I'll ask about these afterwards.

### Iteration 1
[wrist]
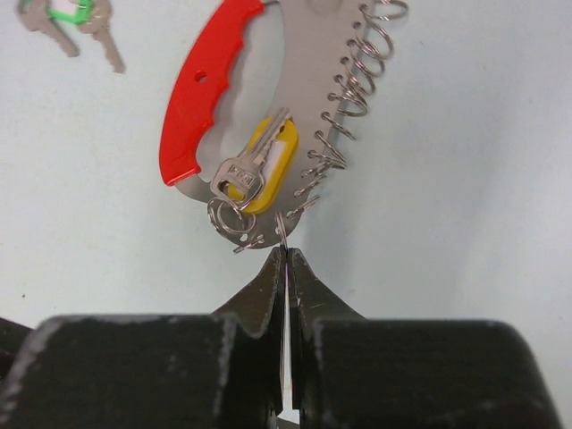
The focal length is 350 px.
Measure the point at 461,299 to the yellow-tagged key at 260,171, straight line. About 12.3 centimeters
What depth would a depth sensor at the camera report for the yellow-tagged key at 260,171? About 15.7 centimeters
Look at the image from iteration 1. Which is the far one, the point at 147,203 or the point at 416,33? The point at 147,203
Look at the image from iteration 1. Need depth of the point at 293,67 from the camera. About 17.9 centimeters

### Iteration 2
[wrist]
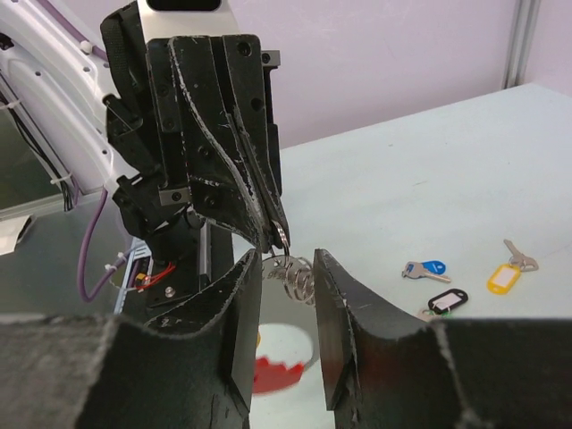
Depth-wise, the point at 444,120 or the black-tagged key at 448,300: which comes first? The black-tagged key at 448,300

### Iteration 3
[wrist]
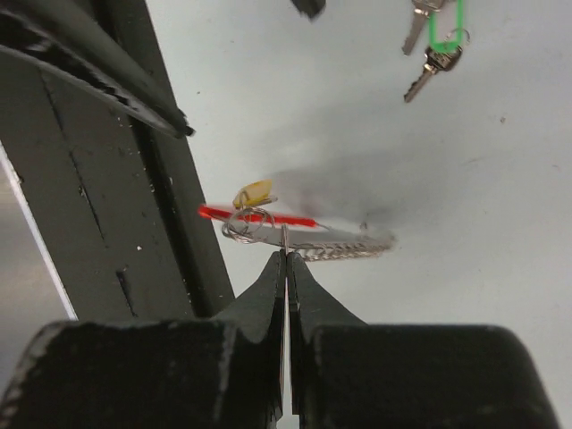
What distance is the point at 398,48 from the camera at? About 25.9 centimeters
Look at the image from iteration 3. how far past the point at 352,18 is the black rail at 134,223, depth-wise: About 5.6 centimeters

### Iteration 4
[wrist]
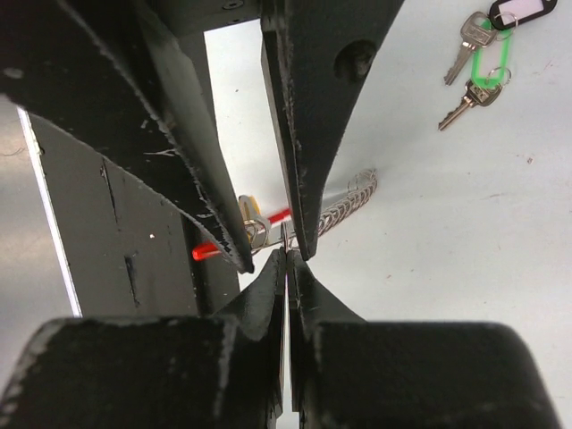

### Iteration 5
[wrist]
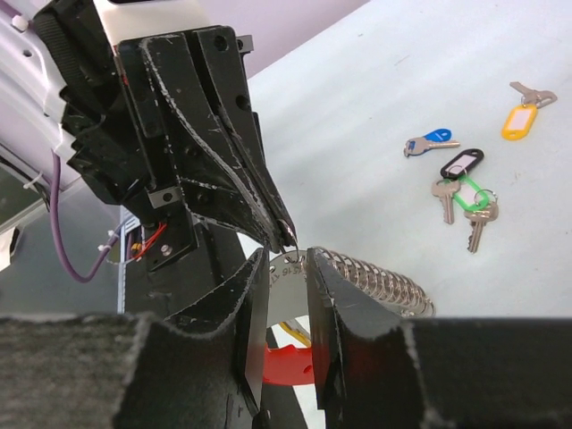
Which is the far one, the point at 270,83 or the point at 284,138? The point at 270,83
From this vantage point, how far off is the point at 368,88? About 48.3 centimeters
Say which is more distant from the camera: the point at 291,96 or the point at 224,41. The point at 291,96
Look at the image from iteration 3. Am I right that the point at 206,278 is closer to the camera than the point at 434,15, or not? No
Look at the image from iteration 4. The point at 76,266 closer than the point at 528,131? No

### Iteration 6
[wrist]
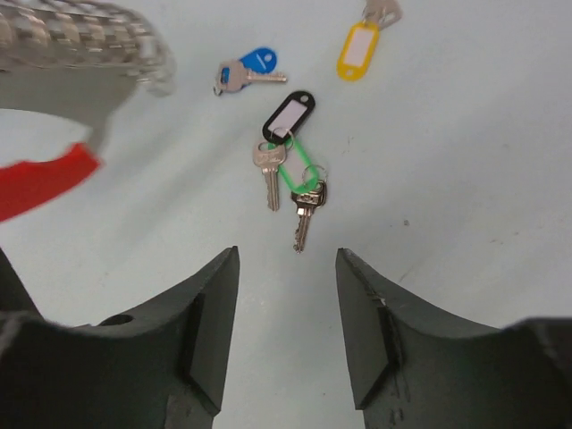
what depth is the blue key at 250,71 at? About 26.3 centimeters
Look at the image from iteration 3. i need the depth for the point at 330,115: About 27.6 centimeters
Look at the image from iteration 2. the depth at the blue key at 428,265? About 42.6 centimeters
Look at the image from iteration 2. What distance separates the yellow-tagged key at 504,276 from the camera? About 39.2 centimeters
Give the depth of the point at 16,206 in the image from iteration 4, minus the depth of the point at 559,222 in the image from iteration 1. 14.7 centimeters
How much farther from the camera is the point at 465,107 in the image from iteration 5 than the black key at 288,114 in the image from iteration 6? 12.9 centimeters
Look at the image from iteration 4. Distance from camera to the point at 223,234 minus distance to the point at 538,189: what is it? About -18.0 centimeters
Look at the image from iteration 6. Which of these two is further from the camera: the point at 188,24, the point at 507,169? The point at 188,24
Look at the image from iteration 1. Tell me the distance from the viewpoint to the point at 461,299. About 18.1 centimeters
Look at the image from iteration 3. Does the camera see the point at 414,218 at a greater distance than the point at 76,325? Yes
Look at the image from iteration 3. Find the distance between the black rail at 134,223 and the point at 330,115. About 19.5 centimeters
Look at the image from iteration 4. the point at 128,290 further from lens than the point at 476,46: Yes
